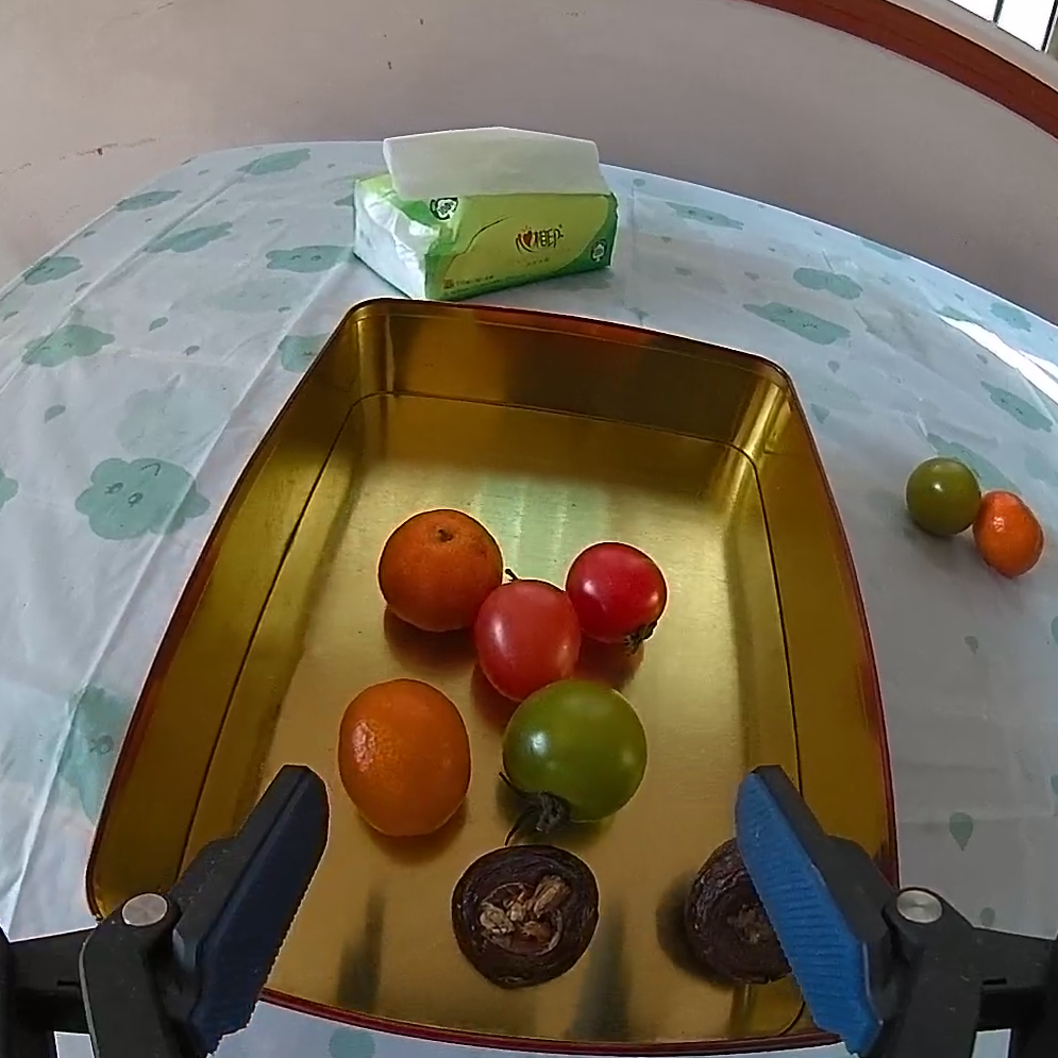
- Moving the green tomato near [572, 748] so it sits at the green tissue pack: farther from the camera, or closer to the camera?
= farther
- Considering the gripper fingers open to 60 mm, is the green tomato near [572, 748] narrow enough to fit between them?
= Yep
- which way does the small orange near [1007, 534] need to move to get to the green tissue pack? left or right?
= left
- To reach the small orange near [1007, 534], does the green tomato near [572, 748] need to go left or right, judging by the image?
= right
